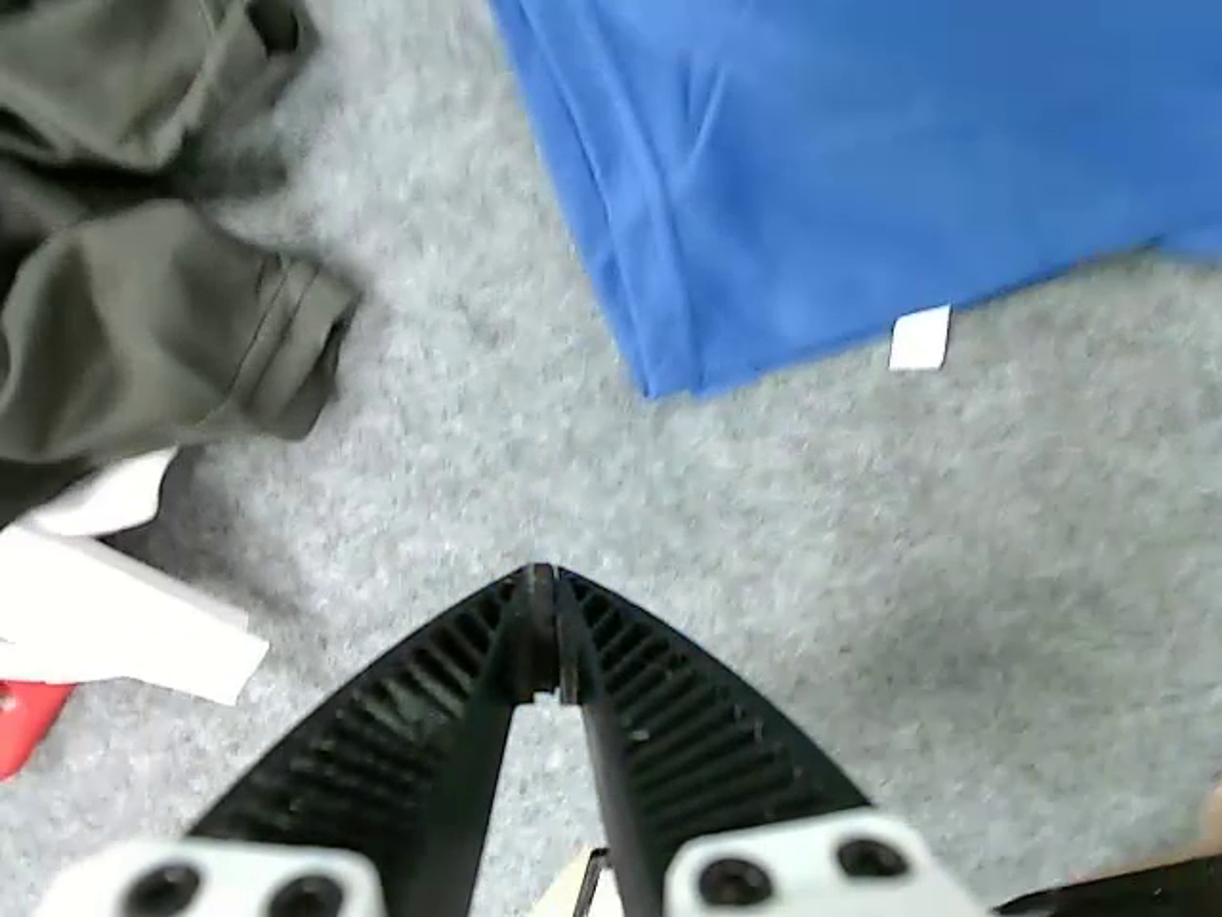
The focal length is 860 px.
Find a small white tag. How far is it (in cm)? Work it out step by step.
Location: (917, 339)
Opposite edges: (920, 310), (920, 369)
Apparent size = 369 - 310 = 59 px
Physical size ≈ 1.7 cm
Distance = focal length · physical size / apparent size = 860 · 1.7 / 59 = 24.8 cm
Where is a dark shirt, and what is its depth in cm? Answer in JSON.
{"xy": [155, 287], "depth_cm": 20.9}
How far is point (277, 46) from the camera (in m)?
0.233
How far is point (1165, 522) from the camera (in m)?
0.247
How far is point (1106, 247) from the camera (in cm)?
22.6
